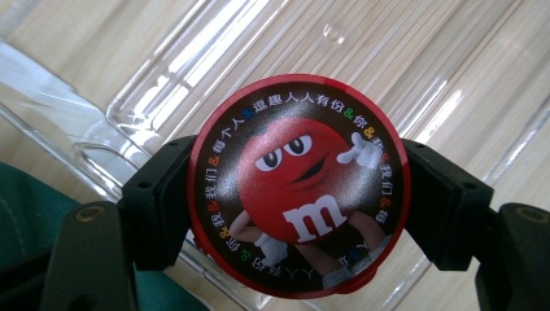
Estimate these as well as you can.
the surface at (440, 131) distance from viewpoint: 176 millimeters
estimated 3D distance, the surface at (490, 35) to the surface at (105, 135): 248 millimeters
the surface at (389, 171) depth estimate: 73 millimeters
the surface at (490, 35) observed depth: 178 millimeters
